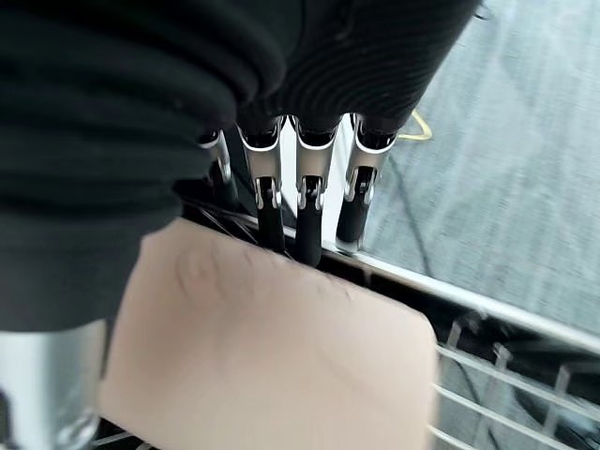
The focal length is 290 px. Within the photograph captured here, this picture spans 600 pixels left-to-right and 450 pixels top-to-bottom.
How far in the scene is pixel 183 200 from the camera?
0.140 metres

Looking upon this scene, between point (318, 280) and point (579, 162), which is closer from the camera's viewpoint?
point (318, 280)

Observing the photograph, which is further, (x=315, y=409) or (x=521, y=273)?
(x=521, y=273)

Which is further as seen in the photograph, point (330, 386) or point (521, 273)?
point (521, 273)

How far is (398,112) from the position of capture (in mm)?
82

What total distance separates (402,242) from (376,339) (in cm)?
67.5

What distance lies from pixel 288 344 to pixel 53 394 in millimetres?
54

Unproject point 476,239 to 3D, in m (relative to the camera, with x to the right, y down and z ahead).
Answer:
(0.443, 0.001, 0.689)

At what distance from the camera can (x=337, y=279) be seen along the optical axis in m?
0.091

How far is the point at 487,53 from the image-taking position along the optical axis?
749 mm

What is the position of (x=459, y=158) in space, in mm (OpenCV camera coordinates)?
(424, -196, 723)

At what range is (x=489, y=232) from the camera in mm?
687

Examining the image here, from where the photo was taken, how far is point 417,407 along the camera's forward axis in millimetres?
83

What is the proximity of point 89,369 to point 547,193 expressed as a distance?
0.904 meters

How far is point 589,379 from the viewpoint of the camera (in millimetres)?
126

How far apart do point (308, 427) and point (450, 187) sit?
766 mm

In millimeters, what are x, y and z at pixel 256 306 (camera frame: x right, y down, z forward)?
(-9, 20, 88)

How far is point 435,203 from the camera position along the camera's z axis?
71.5 cm

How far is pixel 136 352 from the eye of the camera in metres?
0.085

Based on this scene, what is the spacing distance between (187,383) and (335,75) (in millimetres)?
87

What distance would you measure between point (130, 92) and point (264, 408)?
7.9cm
